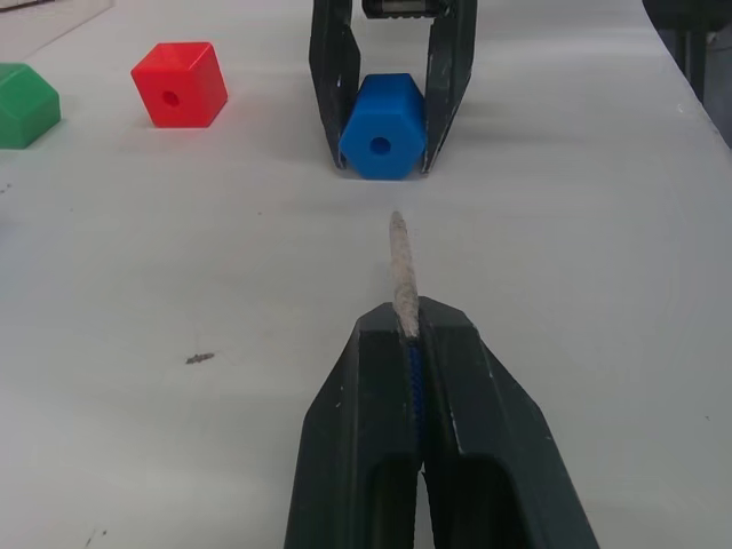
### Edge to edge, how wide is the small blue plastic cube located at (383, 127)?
2.8cm

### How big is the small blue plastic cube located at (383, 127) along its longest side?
4.0cm

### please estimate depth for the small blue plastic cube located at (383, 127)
15.6cm

